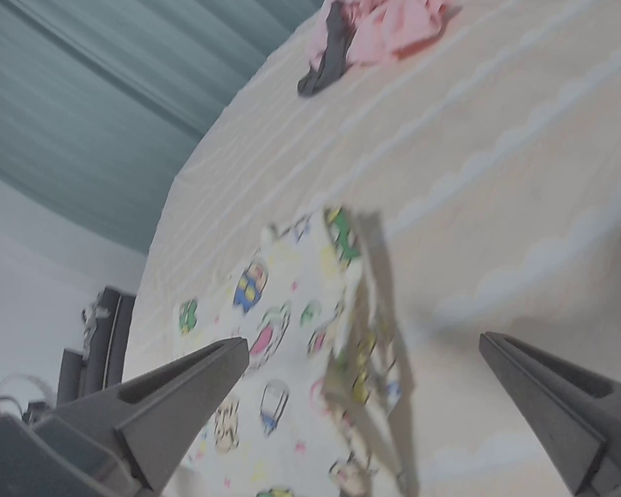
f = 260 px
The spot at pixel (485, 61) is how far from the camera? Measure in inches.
6.1 inches
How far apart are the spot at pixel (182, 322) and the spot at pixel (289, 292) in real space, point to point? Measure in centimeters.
18.7 centimeters
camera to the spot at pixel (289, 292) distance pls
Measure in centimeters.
21.3 centimeters
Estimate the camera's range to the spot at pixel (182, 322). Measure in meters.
0.316 meters
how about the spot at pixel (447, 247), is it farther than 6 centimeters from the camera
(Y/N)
Y
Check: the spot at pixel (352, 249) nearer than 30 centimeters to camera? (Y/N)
Y
